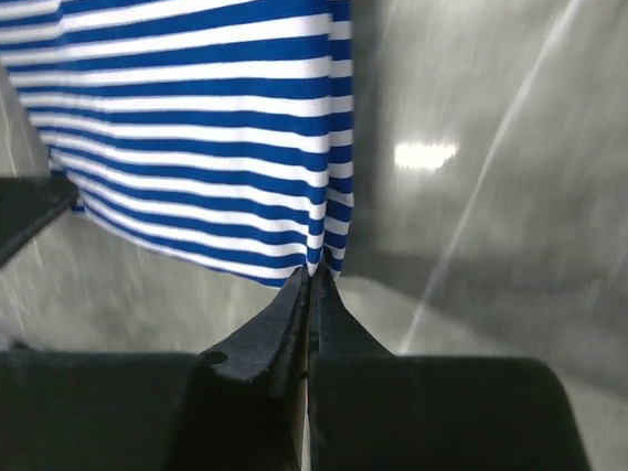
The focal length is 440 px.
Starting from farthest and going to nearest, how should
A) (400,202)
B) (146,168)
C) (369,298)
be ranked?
1. (146,168)
2. (369,298)
3. (400,202)

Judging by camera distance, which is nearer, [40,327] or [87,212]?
[87,212]

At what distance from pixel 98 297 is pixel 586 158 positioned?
308 millimetres

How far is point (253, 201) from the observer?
0.16m

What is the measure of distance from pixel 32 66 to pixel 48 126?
30mm

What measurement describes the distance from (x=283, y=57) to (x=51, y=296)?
1.138ft

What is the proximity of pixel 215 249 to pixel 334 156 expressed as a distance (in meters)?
0.08

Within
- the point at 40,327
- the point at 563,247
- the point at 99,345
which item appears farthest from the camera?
the point at 40,327

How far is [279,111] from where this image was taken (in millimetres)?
129

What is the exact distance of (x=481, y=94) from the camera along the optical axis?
10.7 cm

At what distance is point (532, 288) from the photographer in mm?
120

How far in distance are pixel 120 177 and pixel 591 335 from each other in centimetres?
19.4

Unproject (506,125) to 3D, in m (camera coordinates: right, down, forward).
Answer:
(0.048, -0.028, 0.106)

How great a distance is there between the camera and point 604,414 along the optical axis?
12.4 centimetres

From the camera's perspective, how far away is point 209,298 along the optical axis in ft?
0.74

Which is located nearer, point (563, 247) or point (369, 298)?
point (563, 247)

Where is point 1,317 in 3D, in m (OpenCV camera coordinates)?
(-0.359, 0.094, 0.507)

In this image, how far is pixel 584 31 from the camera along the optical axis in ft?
0.29

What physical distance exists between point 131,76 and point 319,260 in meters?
0.10

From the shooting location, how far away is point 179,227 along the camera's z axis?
19.0 centimetres

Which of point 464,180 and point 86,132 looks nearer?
point 464,180

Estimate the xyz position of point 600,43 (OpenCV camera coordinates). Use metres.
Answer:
(0.061, -0.041, 0.088)

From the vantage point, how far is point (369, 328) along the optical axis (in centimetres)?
16.5
